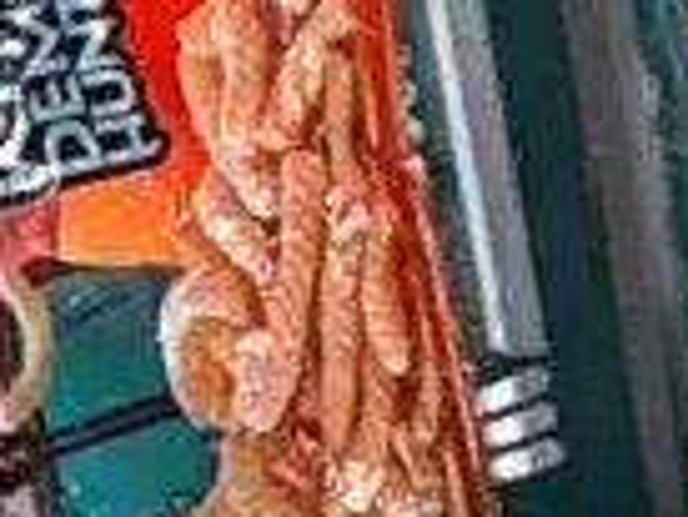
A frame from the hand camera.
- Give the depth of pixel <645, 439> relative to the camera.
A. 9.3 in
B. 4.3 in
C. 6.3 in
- A. 9.3 in
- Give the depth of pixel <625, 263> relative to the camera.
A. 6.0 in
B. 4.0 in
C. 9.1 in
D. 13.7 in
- C. 9.1 in
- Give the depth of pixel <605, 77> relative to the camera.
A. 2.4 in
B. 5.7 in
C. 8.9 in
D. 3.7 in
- C. 8.9 in
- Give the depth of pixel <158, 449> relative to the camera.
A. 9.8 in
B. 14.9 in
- A. 9.8 in
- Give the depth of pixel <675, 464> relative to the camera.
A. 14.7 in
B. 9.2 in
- B. 9.2 in
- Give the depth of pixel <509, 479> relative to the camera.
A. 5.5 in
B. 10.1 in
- B. 10.1 in
